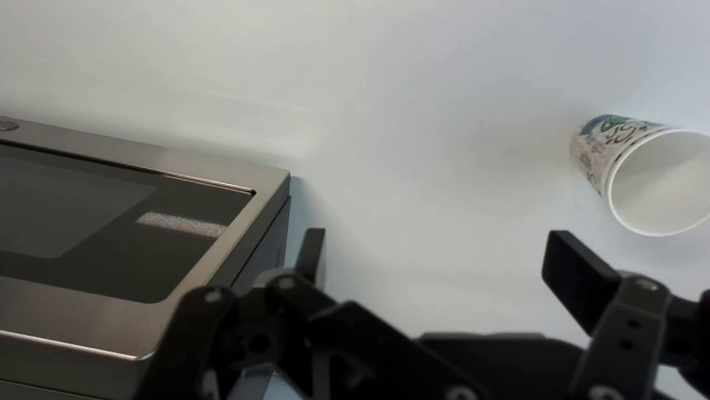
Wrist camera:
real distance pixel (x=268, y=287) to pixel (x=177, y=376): 3.6 cm
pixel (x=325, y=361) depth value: 9.6 cm
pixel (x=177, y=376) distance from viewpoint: 8.1 cm
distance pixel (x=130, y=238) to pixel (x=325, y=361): 26.3 cm
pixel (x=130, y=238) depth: 30.3 cm
